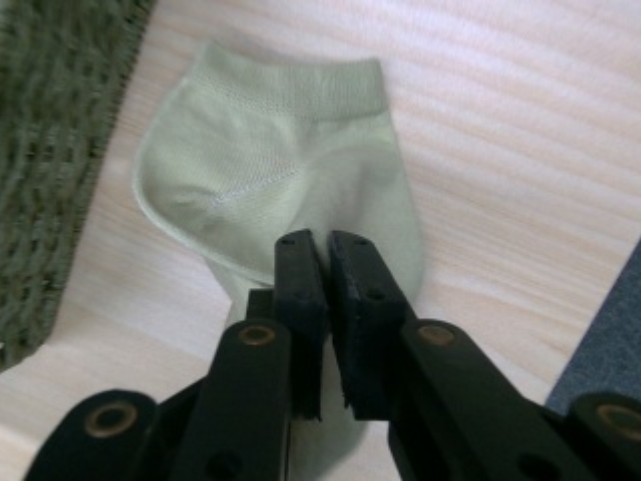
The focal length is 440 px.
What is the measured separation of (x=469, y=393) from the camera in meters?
0.061

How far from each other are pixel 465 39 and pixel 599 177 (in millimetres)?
68

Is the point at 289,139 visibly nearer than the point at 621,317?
Yes

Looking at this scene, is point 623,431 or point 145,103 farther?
point 145,103

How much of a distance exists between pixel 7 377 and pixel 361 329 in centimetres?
19.3

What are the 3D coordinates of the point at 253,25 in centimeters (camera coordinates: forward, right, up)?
(15.9, -2.5, 7.9)

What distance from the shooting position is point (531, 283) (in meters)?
0.169

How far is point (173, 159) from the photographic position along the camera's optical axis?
16.3 cm

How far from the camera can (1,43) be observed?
3.83 inches

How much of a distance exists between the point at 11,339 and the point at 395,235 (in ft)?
0.489

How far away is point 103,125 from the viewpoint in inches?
6.10

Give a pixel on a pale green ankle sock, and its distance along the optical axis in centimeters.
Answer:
(279, 181), 16.3 centimeters

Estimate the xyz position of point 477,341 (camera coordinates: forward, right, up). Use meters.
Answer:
(0.174, 0.060, -0.039)

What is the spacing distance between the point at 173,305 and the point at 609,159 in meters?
0.173

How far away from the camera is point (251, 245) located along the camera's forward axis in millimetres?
167

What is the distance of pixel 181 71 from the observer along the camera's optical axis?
16.2cm

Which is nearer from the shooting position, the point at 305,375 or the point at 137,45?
the point at 305,375

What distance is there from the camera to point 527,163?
0.533 feet
